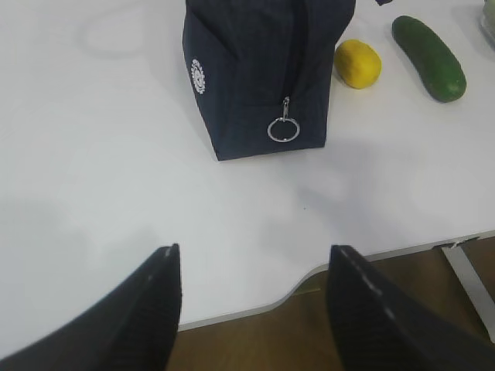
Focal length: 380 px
Sliding the camera sideways to get the lemon out of the shot quickest, which way should it move, left or right?
(a) right (b) left
b
From which side of the photo should a sideways-moving cover start so that the lemon stays visible longer than the cucumber, left or right?
(a) right (b) left
a
Would at least one of these be false in the camera view: 'the cucumber is left of the gripper', 'the gripper is right of the cucumber'?
(a) no (b) yes
b
